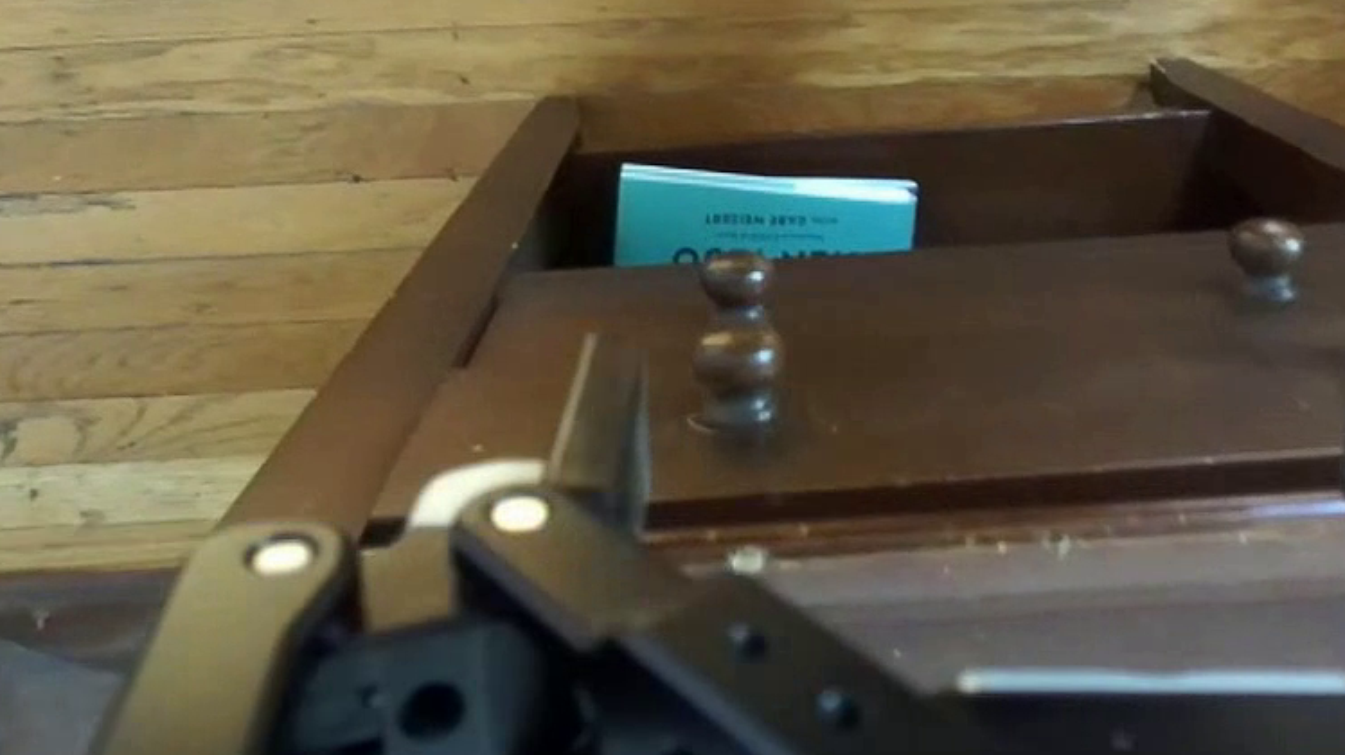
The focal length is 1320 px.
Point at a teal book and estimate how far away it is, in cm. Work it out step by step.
Position in the image: (691, 213)
Opposite edges: (617, 214), (914, 214)
Size in pixels = 914 − 617 = 297 px
True size ≈ 16.2 cm
Depth = focal length × true size / size in pixels = 1320 × 16.2 / 297 = 72.0 cm
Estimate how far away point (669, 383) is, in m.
0.402
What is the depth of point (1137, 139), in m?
0.775
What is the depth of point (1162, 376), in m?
0.381
